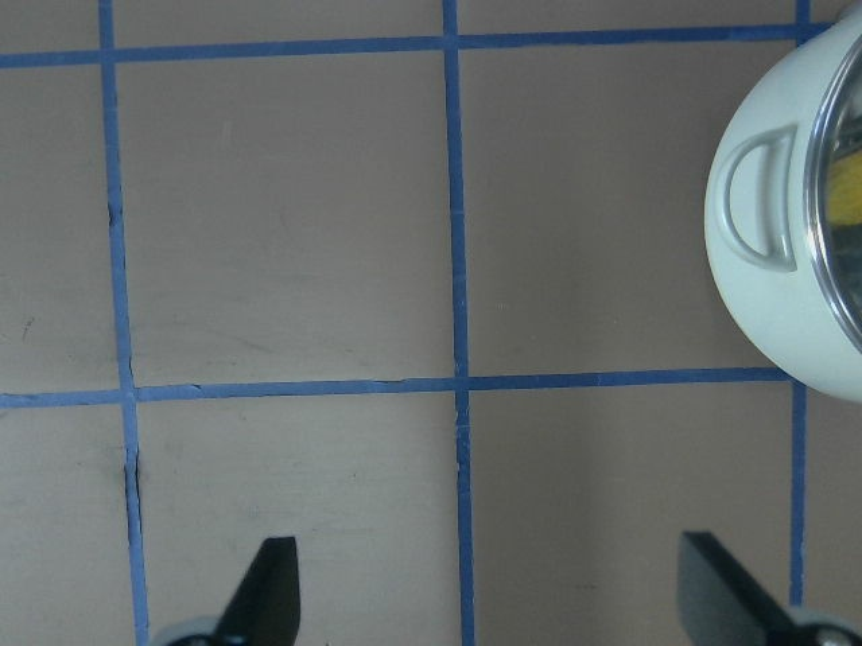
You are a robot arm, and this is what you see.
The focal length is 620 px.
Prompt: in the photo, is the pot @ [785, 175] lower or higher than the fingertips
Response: In the photo, the pot @ [785, 175] appears higher than the fingertips.

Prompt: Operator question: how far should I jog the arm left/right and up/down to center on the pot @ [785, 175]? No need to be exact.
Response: Move the gripper 0.17 meters right and 0.12 meters up.

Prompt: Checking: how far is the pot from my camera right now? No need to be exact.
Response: 0.31 meters, roughly.

